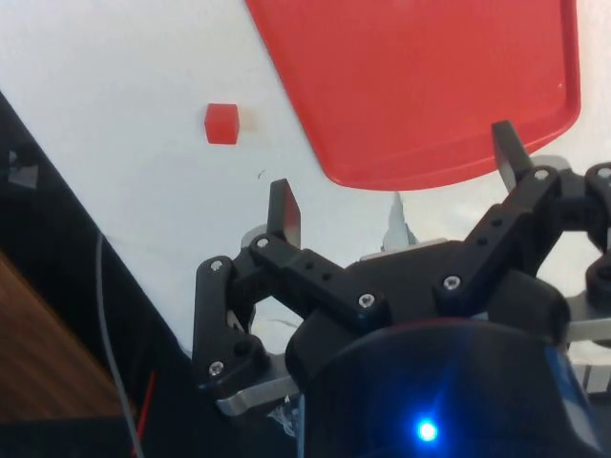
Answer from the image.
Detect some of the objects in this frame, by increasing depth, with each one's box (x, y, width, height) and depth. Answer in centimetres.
1. red tray: [246, 0, 334, 190]; 56.6 cm
2. small red cube: [204, 103, 36, 42]; 56.8 cm

